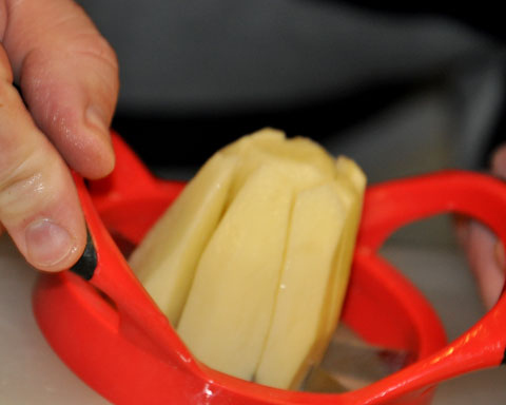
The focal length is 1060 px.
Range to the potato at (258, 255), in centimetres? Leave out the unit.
33.2
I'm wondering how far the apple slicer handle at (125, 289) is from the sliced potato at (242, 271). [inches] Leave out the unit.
1.8
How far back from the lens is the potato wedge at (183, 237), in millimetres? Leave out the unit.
331
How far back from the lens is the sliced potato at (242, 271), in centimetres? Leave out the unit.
33.1
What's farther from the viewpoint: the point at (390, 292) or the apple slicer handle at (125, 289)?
point at (390, 292)
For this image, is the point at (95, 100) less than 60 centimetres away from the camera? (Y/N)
Y
